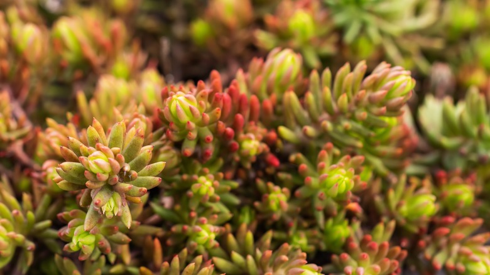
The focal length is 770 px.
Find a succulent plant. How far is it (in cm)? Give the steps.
Pixel: (354, 113)
Opposite edges: (284, 106), (402, 117)
Span in the image = sqrt((402 - 284)**2 + (117 - 106)**2) = 119 px
Actual span ~ 3.3 cm
Distance from the camera = focal length * actual span / span in the image = 770 * 3.3 / 119 = 21.4 cm
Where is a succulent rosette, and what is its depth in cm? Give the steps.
Pixel: (108, 171)
Opposite edges: (80, 203), (144, 130)
Span in the image = sqrt((144 - 80)**2 + (203 - 130)**2) = 97 px
Actual span ~ 2.3 cm
Distance from the camera = focal length * actual span / span in the image = 770 * 2.3 / 97 = 18.3 cm
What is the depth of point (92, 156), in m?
0.176
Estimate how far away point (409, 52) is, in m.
0.262
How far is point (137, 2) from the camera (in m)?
0.273
